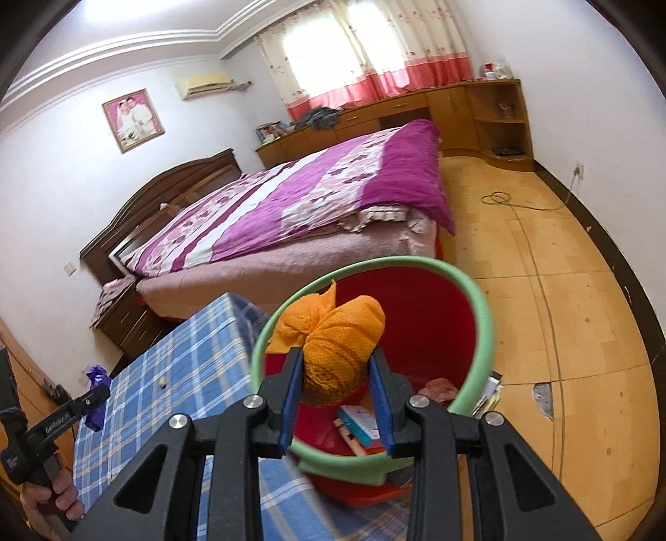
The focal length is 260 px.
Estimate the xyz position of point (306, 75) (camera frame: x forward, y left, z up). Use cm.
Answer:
(240.1, 34.7, 272.0)

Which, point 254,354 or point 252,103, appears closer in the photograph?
point 254,354

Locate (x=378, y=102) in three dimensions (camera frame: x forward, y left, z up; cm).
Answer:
(220.4, -47.8, 203.4)

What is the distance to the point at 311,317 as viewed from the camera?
0.444 feet

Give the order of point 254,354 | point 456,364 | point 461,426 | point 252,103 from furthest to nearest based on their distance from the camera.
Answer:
point 252,103 → point 456,364 → point 254,354 → point 461,426

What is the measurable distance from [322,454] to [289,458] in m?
0.05

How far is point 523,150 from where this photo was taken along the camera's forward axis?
1530 mm

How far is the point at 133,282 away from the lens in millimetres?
1436

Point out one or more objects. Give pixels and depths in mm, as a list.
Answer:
- red bin [433,329]: 324 mm
- orange crumpled wad [333,333]: 117 mm
- pinkish scrap [437,389]: 359 mm

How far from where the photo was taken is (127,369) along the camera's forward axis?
0.43 m

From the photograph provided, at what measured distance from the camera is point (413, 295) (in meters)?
0.31

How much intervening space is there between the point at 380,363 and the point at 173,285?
135.2 centimetres

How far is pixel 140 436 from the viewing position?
0.26 metres

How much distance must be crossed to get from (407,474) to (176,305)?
1.42m

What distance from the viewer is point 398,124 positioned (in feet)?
7.65

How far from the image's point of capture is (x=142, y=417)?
0.29 metres

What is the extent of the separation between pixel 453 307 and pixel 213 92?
12.016 feet
